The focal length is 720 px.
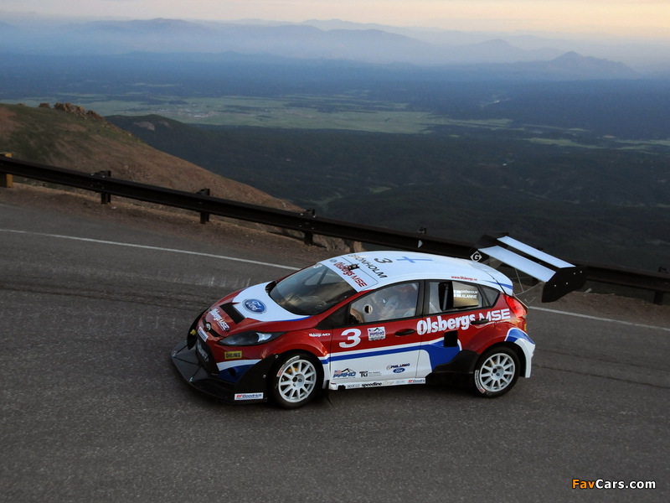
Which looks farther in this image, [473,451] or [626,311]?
[626,311]

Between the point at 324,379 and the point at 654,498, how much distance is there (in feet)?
10.7

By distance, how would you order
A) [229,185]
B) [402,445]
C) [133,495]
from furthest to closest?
[229,185]
[402,445]
[133,495]

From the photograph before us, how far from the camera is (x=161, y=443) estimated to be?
640cm

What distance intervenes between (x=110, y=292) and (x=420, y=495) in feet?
19.8

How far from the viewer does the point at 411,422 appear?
735 centimetres

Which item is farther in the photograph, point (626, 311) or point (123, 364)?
point (626, 311)

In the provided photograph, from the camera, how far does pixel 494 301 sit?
8.12 m

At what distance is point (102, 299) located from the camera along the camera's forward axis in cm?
1001

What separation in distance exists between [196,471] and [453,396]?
127 inches

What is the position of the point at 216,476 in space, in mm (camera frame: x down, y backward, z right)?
(1875, -5992, -988)

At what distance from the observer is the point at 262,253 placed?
13.9 meters

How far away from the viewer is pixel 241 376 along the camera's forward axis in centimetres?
704

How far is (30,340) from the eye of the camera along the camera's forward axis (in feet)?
27.5

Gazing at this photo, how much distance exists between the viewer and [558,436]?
7.43 m

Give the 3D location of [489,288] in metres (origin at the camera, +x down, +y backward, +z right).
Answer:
(0.42, -8.13, 1.75)

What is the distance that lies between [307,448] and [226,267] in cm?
617

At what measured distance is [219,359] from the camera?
7.15 m

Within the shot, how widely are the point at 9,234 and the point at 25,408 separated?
23.1ft

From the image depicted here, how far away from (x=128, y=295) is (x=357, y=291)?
418 cm

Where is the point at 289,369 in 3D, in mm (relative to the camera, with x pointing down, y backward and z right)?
(1177, -7188, -457)

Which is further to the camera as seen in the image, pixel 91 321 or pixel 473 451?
pixel 91 321

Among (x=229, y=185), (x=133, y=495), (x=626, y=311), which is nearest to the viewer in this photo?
(x=133, y=495)
